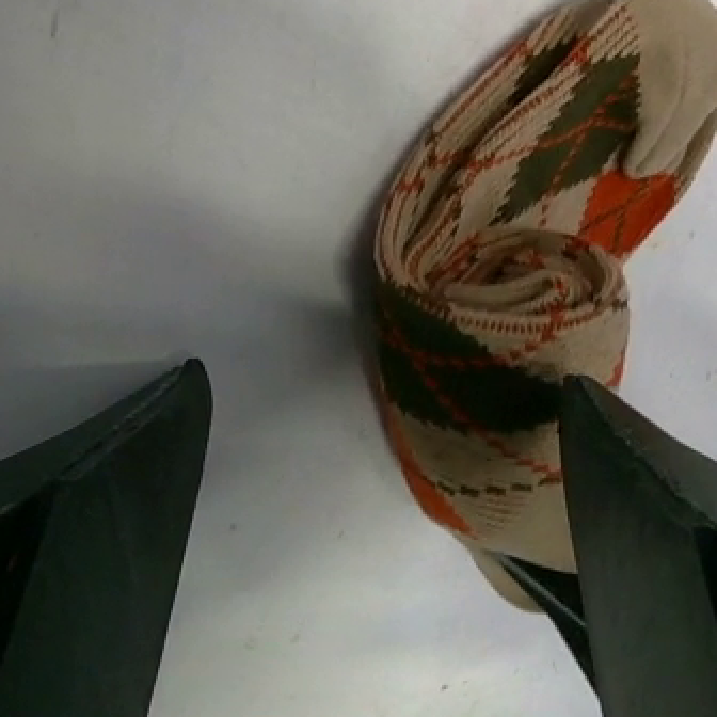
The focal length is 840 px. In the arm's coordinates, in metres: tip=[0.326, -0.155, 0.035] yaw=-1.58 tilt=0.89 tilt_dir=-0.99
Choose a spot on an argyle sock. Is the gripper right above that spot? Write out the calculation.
Argyle sock: at (519, 203)
Spot straight below the gripper: (291, 338)
Error right in the picture ≈ 0.050 m
Error up in the picture ≈ 0.020 m
Picture right, in the arm's axes = (cos(yaw), sin(yaw)) = (cos(-1.58), sin(-1.58)) = (-0.009, -1.000)
Picture up, in the arm's axes = (-sin(yaw), cos(yaw)) = (1.000, -0.009)
Move = error right * picture right + error up * picture up = 0.050 * (-0.009, -1.000) + 0.020 * (1.000, -0.009) = (0.020, -0.050) m
Goal = tip + move = (0.326, -0.155) + (0.020, -0.050) = (0.346, -0.205) m
Length of the move = sqrt(0.020^2 + (-0.050)^2) = 0.054 m
Lined up (within 0.02 m)? 0.054 >= 0.02, so no
